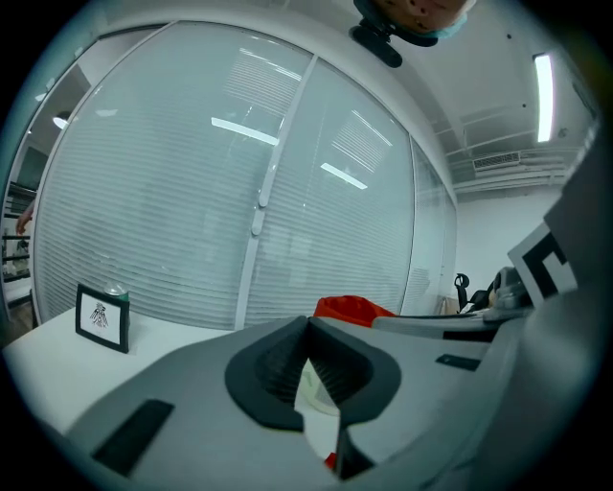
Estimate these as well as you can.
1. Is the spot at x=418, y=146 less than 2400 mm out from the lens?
Yes.
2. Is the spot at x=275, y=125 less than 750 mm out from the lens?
Yes.
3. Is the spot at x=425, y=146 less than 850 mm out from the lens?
No.
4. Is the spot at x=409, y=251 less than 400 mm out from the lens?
No.
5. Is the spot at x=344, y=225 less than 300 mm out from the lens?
No.
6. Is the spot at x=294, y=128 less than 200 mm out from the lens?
No.
